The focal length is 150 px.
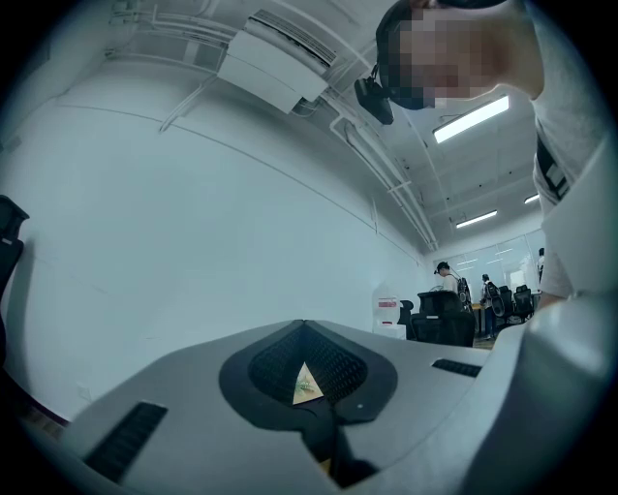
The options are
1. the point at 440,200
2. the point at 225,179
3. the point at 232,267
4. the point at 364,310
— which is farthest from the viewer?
the point at 440,200

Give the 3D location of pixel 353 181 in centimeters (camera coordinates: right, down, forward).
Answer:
(68.1, -102.0, 209.2)

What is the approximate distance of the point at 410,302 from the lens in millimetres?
1893

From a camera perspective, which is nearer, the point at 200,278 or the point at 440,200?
the point at 200,278

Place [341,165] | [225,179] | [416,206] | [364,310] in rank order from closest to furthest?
1. [225,179]
2. [364,310]
3. [341,165]
4. [416,206]

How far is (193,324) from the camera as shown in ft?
1.84

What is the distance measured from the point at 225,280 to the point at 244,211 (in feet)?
1.50

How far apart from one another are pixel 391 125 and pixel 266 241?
277.4 cm

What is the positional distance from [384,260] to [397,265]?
59.7 cm

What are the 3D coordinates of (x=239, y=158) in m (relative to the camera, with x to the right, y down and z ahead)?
(-0.537, -0.694, 0.967)

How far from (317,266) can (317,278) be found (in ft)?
0.31

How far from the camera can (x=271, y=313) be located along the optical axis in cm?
84.2

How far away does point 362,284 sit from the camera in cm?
153.7

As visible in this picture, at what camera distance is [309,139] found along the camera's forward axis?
167.0 centimetres

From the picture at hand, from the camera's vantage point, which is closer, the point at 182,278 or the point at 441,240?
the point at 182,278

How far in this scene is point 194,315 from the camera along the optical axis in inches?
22.74

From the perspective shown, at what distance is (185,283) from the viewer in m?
0.59

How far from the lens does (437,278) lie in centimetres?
406.2

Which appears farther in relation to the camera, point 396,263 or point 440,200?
point 440,200

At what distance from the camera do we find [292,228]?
1119mm

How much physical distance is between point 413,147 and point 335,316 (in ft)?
10.84

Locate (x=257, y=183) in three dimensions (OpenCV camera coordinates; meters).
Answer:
(-0.392, -0.486, 1.019)

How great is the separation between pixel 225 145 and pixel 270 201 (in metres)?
0.59
